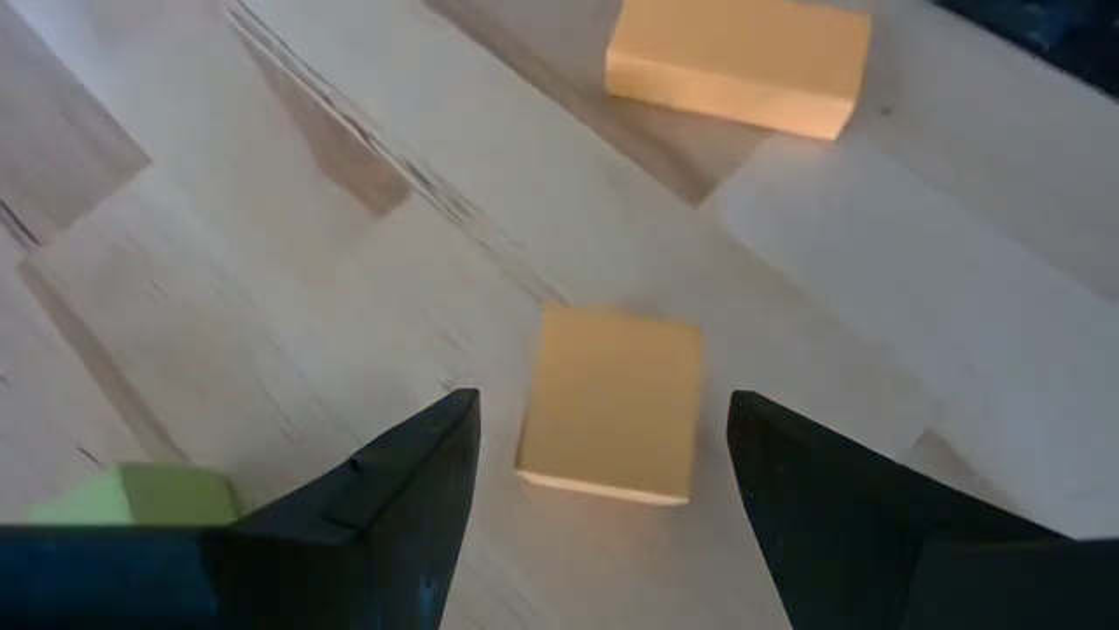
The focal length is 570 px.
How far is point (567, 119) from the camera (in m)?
0.151
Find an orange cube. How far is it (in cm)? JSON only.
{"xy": [612, 406], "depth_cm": 9.8}
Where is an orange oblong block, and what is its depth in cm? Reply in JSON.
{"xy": [738, 65], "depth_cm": 13.6}
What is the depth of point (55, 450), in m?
0.131
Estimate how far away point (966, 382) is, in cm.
12.2
